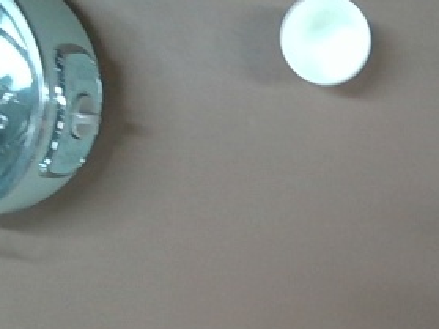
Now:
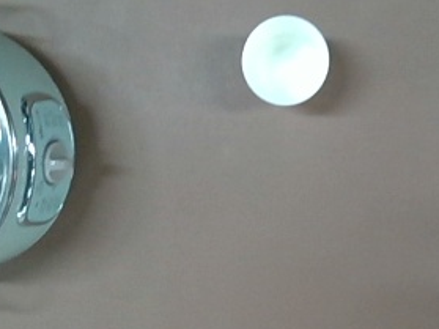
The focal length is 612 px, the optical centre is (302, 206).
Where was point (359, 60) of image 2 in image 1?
[396, 47]
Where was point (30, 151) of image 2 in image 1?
[60, 102]
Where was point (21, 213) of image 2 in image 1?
[44, 163]
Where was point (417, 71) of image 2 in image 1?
out of view
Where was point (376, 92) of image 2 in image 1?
[409, 80]
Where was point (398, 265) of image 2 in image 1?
[410, 255]
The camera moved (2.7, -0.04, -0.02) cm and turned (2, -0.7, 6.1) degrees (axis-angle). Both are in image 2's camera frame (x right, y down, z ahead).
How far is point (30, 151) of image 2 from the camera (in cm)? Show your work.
Match in image 1: (60, 102)
Lens distortion: small
Without the rotation = (60, 102) rotated by (-2, 0.7, -6.1) degrees = (61, 150)
Shift in x = 61 - 30 = 31 px
Pixels from centre = 61 - 302 = -241 px
Depth = (focal length * move right - pixels from centre * move ahead) / shift = (612 * 2.7 - (-241) * (-0.02)) / 31 = (1652.4 - 4.82) / 31 = 1647.58 / 31 = 53.1 cm
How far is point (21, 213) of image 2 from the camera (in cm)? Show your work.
Match in image 1: (44, 163)
Lens distortion: small
Without the rotation = (44, 163) rotated by (-2, 0.7, -6.1) degrees = (51, 212)
Shift in x = 51 - 21 = 30 px
Pixels from centre = 51 - 302 = -251 px
Depth = (focal length * move right - pixels from centre * move ahead) / shift = (612 * 2.7 - (-251) * (-0.02)) / 30 = (1652.4 - 5.02) / 30 = 1647.38 / 30 = 54.9 cm
